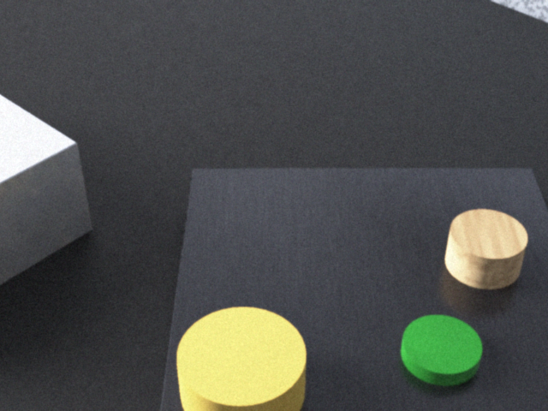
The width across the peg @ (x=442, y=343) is 30 millimeters.
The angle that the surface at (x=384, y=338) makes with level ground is 0 degrees.
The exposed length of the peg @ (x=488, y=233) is 17 millimeters.
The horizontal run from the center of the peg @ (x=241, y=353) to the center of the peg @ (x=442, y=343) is 77 millimeters.
